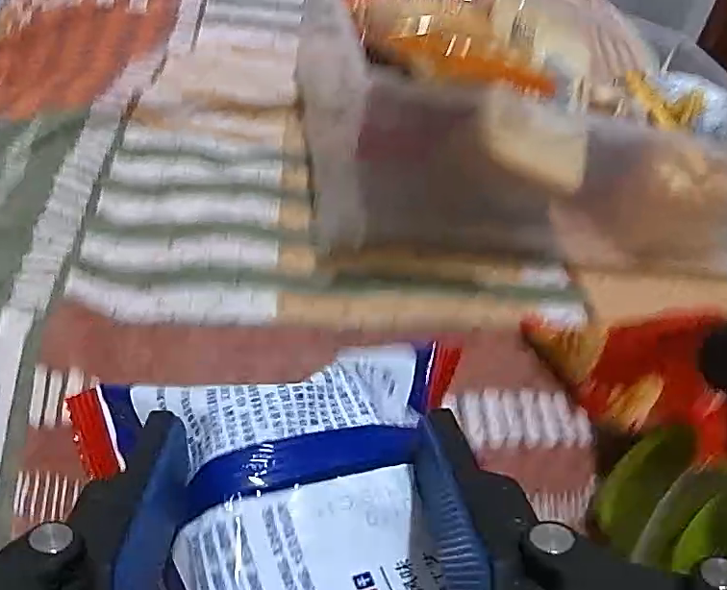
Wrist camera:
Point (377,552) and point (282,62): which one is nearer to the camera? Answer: point (377,552)
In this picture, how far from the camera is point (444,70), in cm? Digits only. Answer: 16.3
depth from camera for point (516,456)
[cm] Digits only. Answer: 17.5
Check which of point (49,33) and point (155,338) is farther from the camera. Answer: point (49,33)
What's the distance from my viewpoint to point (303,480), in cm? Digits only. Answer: 10.4
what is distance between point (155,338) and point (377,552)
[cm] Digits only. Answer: 11.4
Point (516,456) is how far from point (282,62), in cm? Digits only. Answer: 26.0
